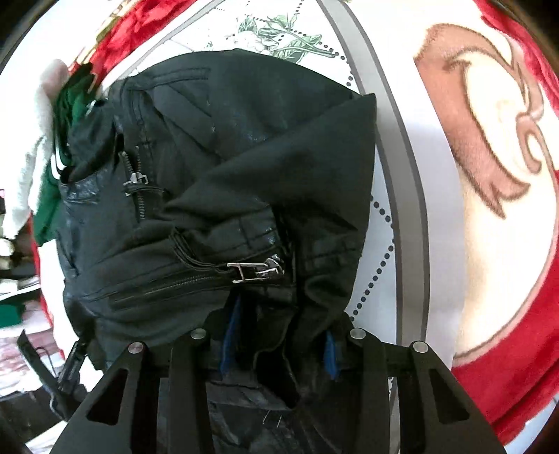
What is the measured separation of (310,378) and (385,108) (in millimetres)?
162

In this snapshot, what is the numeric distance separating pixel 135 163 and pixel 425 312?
252 mm

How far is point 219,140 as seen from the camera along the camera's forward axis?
0.124 m

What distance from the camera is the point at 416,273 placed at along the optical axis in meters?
0.113

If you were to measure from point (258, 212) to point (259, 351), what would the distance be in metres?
0.066

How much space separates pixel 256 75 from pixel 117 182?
6.35 inches

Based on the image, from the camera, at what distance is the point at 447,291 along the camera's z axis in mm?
106

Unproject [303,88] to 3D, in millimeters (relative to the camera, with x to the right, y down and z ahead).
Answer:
(15, -91, 108)

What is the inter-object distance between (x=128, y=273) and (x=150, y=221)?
0.172 feet

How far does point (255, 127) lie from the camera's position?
0.377ft

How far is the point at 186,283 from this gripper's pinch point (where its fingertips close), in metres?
0.062

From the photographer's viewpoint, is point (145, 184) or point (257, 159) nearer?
point (257, 159)

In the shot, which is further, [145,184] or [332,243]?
[145,184]

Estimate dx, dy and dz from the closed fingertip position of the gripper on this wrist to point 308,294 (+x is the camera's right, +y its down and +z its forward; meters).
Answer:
(0.012, -0.011, -0.035)

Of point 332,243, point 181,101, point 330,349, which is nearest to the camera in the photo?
point 330,349

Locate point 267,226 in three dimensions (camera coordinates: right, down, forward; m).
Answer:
(-0.005, -0.005, 0.096)

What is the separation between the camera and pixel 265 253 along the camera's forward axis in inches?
3.78

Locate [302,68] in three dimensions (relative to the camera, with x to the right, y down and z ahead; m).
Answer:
(0.016, -0.110, 0.109)

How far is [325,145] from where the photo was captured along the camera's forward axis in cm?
9.4

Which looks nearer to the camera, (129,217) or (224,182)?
(224,182)

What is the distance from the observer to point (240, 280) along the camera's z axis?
0.328 ft

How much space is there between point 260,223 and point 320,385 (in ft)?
0.287

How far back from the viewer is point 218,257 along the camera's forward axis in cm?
10.5

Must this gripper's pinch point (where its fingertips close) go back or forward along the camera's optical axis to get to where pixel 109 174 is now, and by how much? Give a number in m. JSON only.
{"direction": "forward", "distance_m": 0.039}

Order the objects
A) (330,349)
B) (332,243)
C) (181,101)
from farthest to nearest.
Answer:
(181,101) → (332,243) → (330,349)

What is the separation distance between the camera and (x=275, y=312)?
0.101 m

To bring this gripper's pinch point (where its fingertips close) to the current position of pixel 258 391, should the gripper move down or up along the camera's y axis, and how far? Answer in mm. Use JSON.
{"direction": "down", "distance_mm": 41}
